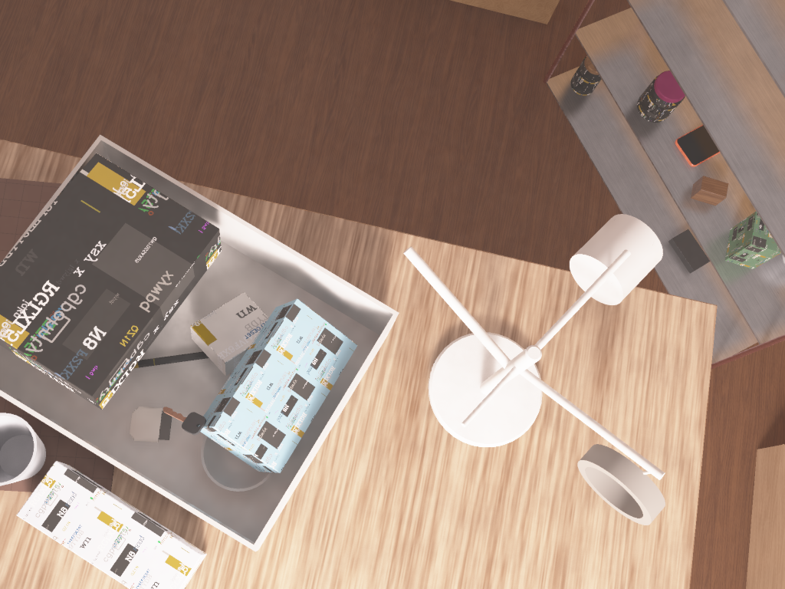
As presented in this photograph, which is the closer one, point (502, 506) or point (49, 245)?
point (49, 245)

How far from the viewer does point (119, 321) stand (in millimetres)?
926

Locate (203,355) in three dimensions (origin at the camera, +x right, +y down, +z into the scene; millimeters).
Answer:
(-229, 74, 1069)

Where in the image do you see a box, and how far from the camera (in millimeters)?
(110,531), 954 millimeters

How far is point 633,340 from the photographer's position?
1154 mm

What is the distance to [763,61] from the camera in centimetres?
154.3

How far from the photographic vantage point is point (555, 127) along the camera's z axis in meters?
2.256

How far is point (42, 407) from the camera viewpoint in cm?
103.9

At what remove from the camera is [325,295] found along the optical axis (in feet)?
3.554

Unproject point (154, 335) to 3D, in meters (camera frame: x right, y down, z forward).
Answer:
(-0.264, 0.045, 0.977)

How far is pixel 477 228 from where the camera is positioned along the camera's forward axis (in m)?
2.157

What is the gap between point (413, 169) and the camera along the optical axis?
2179mm

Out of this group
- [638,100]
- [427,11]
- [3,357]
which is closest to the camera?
[3,357]

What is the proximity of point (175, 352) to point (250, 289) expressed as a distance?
11.9cm

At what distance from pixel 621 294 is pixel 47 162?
0.730 m

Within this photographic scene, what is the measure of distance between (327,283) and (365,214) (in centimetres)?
111.7

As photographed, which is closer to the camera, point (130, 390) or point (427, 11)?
point (130, 390)

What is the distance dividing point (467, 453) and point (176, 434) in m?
0.352
